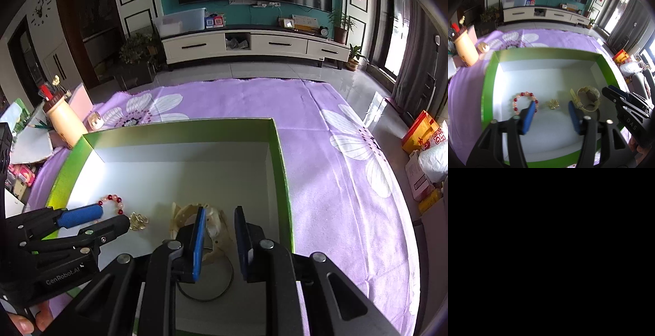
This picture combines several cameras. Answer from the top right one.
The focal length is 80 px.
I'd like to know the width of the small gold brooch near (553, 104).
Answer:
2.4 centimetres, roughly.
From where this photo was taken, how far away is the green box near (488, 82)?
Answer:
The depth is 10.0 centimetres.
